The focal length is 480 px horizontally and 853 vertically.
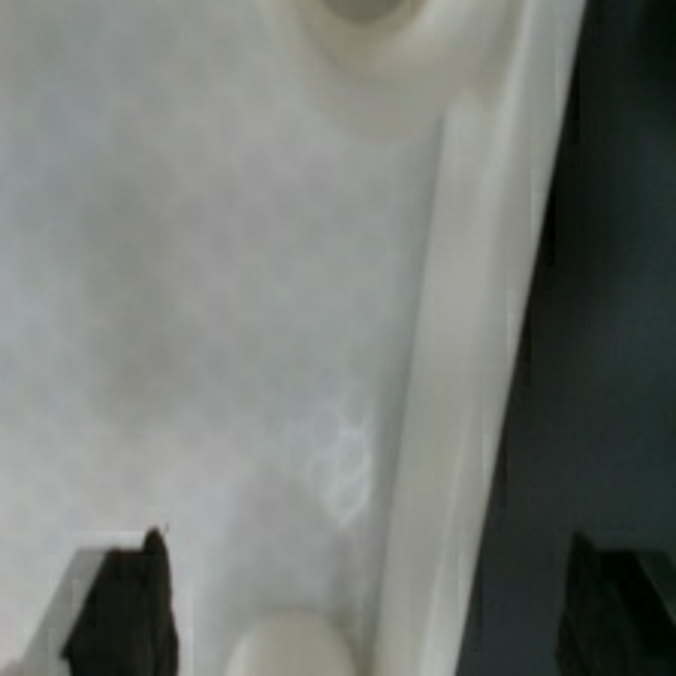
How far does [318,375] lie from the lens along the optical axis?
0.099 metres

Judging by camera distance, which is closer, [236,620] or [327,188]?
[327,188]

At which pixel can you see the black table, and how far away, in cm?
[620, 303], 10.3 cm

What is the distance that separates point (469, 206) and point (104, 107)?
2.61 inches

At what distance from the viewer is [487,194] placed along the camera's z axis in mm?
83

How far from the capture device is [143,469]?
10.3 cm

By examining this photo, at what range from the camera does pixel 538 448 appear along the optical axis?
4.33 inches

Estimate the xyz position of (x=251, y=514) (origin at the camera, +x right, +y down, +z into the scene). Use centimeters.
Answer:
(-2.0, 2.3, 10.6)

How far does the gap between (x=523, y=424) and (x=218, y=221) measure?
2.80 inches

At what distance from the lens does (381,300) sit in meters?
0.095

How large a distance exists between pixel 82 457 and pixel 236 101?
0.055 m

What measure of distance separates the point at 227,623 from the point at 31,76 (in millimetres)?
76

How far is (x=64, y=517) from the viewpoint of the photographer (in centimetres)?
10.6

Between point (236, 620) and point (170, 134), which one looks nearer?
point (170, 134)

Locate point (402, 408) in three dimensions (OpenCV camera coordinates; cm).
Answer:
(1.3, 0.9, 10.1)

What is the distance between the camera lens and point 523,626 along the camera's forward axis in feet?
0.395

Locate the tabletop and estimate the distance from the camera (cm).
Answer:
[212, 303], 9.5 cm

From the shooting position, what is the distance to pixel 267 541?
108 millimetres
